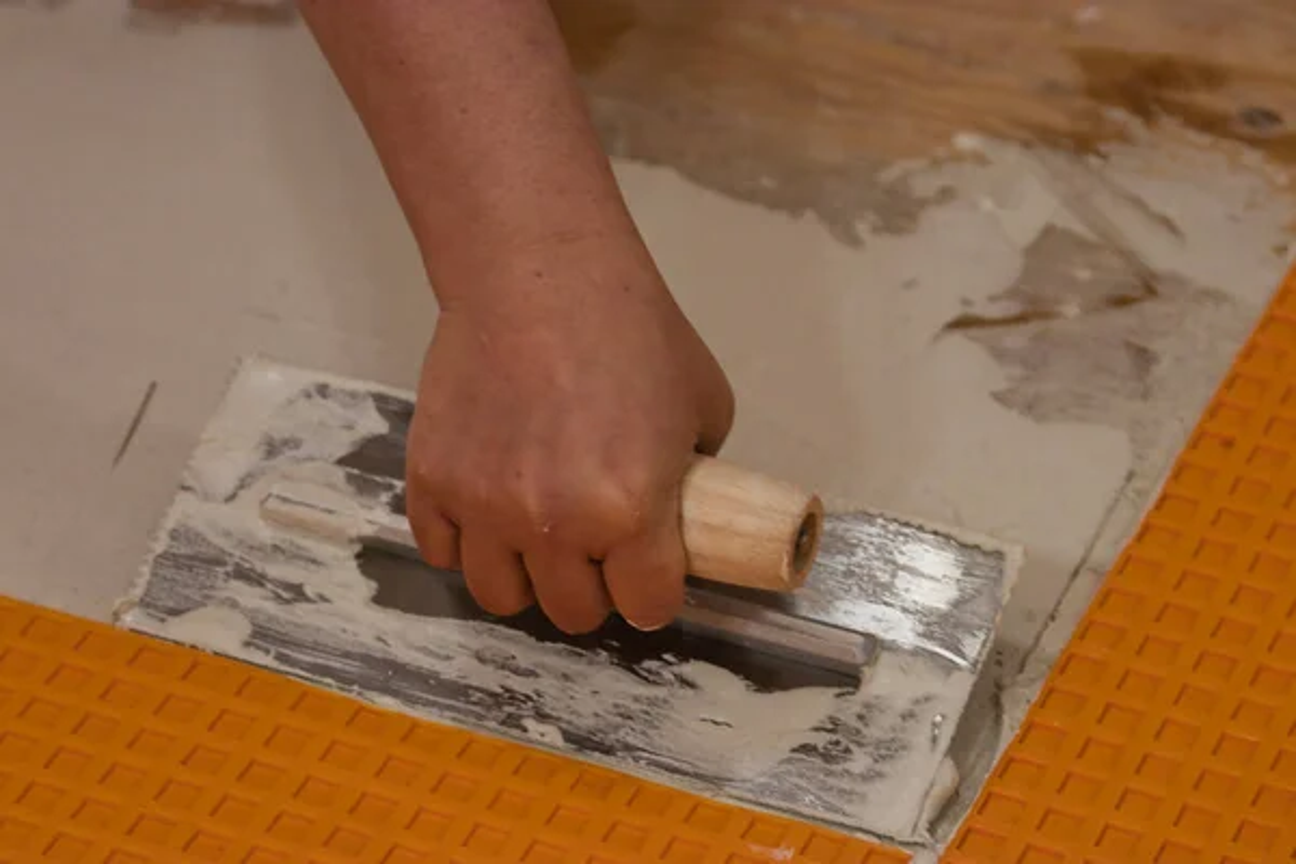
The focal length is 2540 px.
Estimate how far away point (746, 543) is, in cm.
75.0
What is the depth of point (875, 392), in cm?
94.6
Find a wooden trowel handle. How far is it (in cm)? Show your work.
Position in the image: (748, 528)
Endpoints: (681, 491), (813, 562)
Size in the image = √((813 − 681)² + (562 − 491)²) = 150 px
Physical size ≈ 4.4 cm
Distance = focal length × physical size ÷ size in the image = 2540 × 4.4 ÷ 150 = 74.5 cm
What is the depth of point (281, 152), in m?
1.047
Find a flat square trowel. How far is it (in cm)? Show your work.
Position in the image: (670, 705)
Endpoints: (165, 523), (962, 698)
Size in the image = √((962 − 165)² + (698 − 523)²) = 816 px
Physical size ≈ 26.8 cm
Distance = focal length × physical size ÷ size in the image = 2540 × 26.8 ÷ 816 = 83.4 cm
